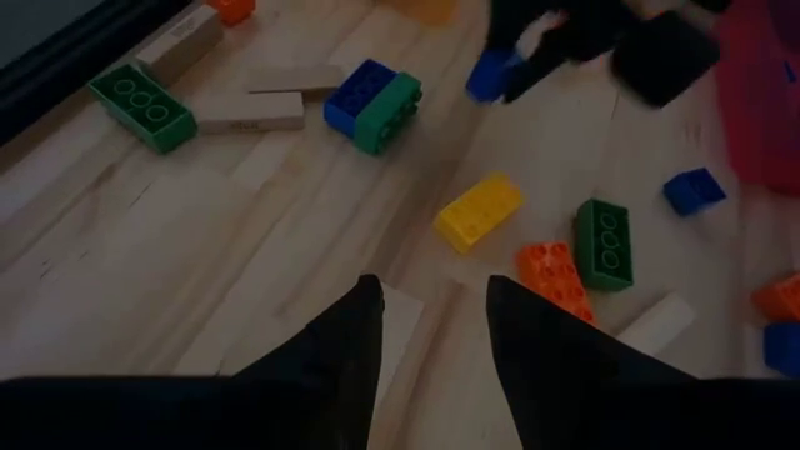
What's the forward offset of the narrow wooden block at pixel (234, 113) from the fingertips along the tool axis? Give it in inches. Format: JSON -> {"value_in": 8.1}
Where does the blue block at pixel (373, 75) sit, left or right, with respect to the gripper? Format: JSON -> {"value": "left"}
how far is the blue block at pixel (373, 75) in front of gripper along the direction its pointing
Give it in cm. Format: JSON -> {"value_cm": 24.7}
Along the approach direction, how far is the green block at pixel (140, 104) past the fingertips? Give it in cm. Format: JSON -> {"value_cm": 19.3}
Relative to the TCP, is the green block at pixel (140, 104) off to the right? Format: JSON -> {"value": false}
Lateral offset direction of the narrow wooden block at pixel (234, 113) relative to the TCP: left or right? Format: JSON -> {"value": "left"}
